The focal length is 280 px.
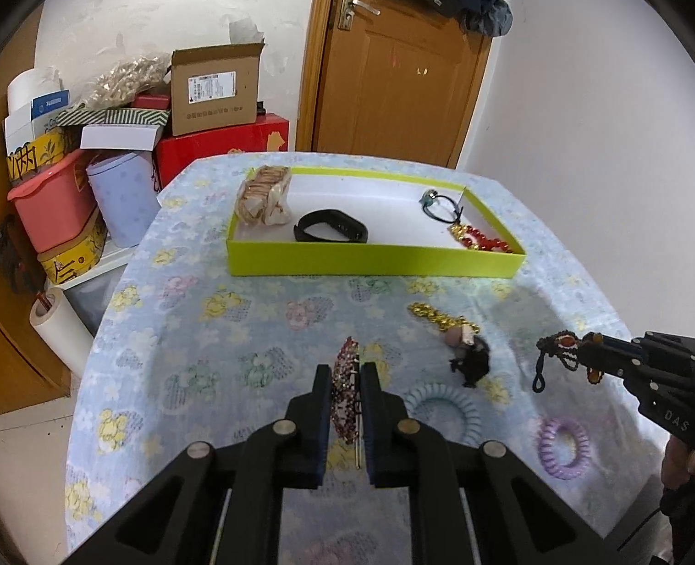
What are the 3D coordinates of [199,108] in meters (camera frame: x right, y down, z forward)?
(-0.389, -0.469, 0.567)

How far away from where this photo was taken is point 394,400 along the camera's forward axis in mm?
89

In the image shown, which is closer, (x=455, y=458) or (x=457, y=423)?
(x=455, y=458)

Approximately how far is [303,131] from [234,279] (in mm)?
895

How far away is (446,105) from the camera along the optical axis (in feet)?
3.542

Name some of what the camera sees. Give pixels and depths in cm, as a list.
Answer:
- rhinestone hair clip (345, 392): 11.6 cm
- green tray (371, 259): 21.7 cm

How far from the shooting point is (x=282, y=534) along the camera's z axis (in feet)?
0.295

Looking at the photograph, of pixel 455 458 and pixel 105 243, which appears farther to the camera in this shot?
pixel 105 243

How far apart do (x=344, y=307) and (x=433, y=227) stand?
0.549 ft

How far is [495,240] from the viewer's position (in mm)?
272

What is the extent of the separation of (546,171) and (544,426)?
1.296 m

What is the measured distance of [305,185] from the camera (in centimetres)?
31.5

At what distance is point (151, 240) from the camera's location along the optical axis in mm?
227

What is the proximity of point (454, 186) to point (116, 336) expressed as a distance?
1.321 ft

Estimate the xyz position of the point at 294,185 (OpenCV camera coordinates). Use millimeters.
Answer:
(-61, -113, 312)

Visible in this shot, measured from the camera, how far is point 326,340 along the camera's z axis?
7.04 inches

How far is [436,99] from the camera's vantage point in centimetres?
103.5

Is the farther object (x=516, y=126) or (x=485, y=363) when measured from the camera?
(x=516, y=126)
